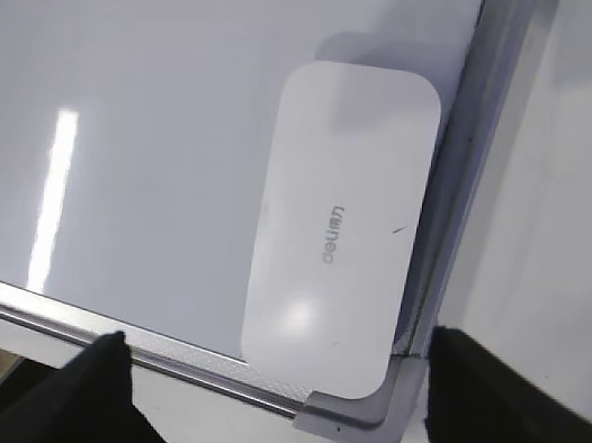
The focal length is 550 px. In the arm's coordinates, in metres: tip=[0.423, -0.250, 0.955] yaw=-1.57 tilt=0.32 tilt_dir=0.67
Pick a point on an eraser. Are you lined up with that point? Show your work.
Eraser: pixel (341, 231)
Where the gripper would land: (324, 267)
Offset right in the picture: about 0.007 m
Offset up in the picture: about 0.015 m
Picture right, in the arm's axes = (cos(yaw), sin(yaw)) = (cos(-1.57), sin(-1.57)) = (0.001, -1.000)
Picture up, in the arm's axes = (-sin(yaw), cos(yaw)) = (1.000, 0.001)
Move = offset right * picture right + offset up * picture up = 0.007 * (0.001, -1.000) + 0.015 * (1.000, 0.001) = (0.015, -0.007) m
Goal = tip + move = (0.423, -0.250) + (0.015, -0.007) = (0.438, -0.257) m
Length of the move = sqrt(0.015^2 + (-0.007)^2) = 0.017 m
Lined up (within 0.02 m)? 0.017 < 0.02, so yes
